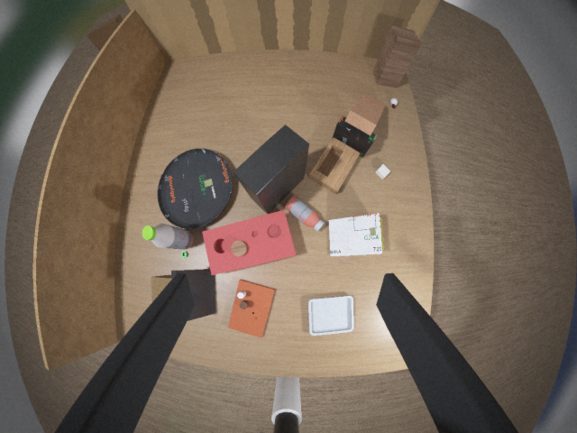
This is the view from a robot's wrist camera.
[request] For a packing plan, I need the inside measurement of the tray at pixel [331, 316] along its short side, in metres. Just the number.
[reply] 0.09
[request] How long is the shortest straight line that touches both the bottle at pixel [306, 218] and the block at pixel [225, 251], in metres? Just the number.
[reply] 0.01
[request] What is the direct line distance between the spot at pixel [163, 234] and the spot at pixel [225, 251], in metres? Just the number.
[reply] 0.16
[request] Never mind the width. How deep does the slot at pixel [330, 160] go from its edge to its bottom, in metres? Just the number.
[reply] 0.03
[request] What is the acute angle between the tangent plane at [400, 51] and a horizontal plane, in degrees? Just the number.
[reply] 90
